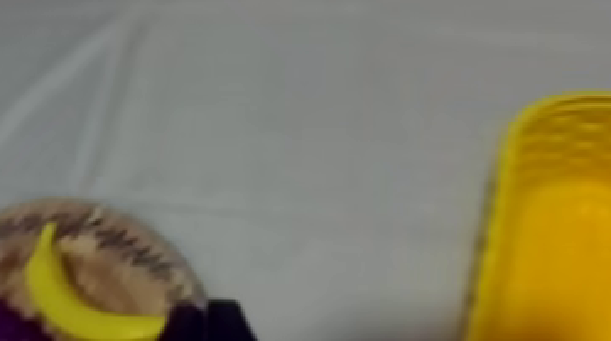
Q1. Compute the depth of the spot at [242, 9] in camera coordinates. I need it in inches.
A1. 23.0 inches

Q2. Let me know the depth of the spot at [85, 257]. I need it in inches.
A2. 19.6 inches

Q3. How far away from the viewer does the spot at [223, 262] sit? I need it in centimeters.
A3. 48.6 centimeters

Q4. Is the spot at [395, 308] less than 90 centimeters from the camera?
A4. yes

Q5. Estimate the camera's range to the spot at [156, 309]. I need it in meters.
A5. 0.468 meters

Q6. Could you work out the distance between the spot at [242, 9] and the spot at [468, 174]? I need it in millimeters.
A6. 254 millimeters

